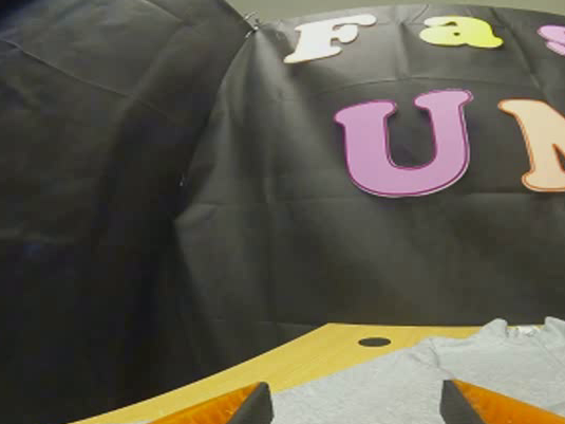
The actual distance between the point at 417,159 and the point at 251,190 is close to 0.369 meters.
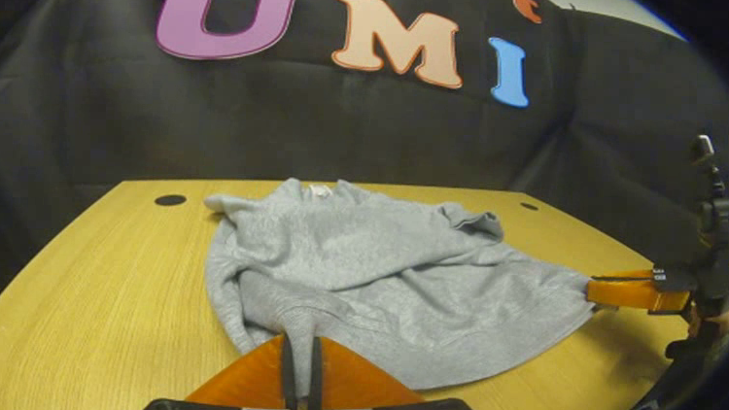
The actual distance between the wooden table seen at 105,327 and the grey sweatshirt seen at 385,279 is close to 0.282 meters.
